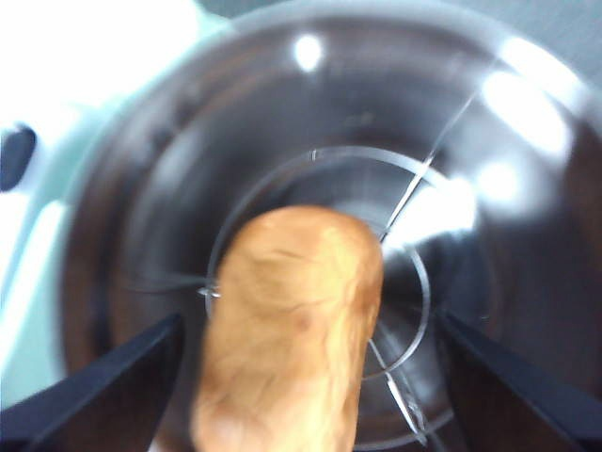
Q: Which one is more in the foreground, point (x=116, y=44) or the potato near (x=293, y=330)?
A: the potato near (x=293, y=330)
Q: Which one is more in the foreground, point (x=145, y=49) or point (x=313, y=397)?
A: point (x=313, y=397)
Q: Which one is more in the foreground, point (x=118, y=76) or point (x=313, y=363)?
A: point (x=313, y=363)
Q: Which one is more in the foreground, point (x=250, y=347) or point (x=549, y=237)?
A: point (x=250, y=347)
